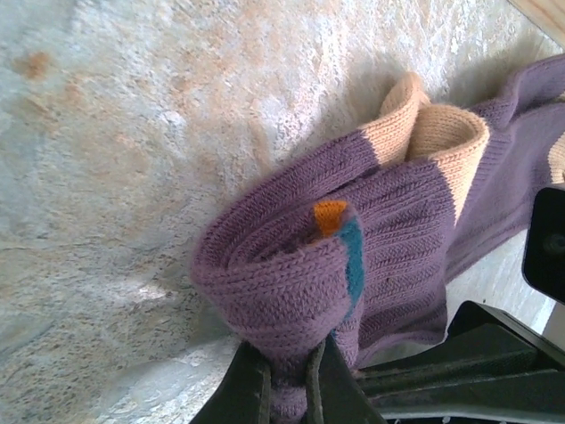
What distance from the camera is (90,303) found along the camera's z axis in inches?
2.99

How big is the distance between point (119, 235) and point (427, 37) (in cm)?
11.7

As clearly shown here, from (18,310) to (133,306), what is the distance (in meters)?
0.022

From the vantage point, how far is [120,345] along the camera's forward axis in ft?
0.271

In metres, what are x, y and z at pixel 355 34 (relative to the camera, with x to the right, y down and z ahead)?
(0.021, -0.051, 0.101)

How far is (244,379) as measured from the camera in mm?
62

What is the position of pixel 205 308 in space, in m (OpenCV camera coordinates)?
(-0.021, 0.026, 0.095)

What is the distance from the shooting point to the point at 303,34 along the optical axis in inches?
3.57

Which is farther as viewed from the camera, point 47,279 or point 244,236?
point 244,236

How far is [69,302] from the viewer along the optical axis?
7.3 centimetres

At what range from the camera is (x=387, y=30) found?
0.108 metres

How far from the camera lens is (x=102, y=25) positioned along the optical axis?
64mm

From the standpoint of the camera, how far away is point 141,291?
82mm

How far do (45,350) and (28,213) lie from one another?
0.030 metres

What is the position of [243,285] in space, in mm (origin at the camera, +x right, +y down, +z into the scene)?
(-8, 15, 73)

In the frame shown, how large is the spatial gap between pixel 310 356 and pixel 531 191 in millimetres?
170

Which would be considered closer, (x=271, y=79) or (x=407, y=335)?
(x=271, y=79)

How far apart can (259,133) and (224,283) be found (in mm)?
40

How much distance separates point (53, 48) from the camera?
0.200 feet

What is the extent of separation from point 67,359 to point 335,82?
9.8 cm

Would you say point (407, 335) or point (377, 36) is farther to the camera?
point (407, 335)

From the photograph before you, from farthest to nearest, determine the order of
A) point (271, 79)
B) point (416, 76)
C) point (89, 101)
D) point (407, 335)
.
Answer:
1. point (407, 335)
2. point (416, 76)
3. point (271, 79)
4. point (89, 101)

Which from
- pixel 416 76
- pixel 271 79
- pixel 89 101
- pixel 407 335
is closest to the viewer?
pixel 89 101
